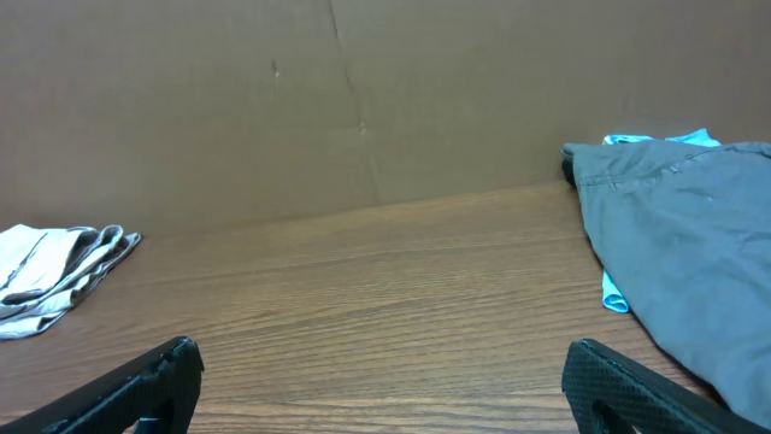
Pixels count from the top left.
The gap from the gripper tips to the grey garment located at (698,229) is around 15 in.
